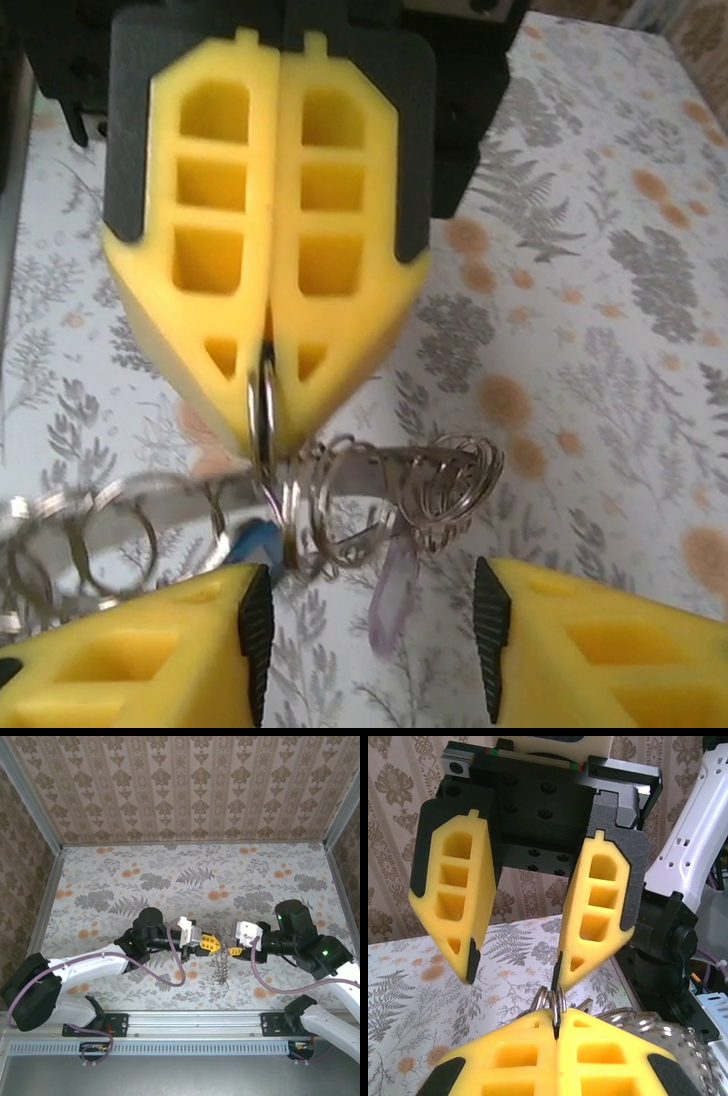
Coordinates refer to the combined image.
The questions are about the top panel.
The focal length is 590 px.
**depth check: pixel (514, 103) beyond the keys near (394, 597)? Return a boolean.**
True

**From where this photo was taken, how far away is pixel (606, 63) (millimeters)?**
681 mm

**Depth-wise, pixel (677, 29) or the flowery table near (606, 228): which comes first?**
The flowery table near (606, 228)

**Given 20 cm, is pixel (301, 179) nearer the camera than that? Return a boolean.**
True

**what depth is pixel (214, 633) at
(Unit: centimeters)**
6.9 cm

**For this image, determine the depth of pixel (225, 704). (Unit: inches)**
2.7 in

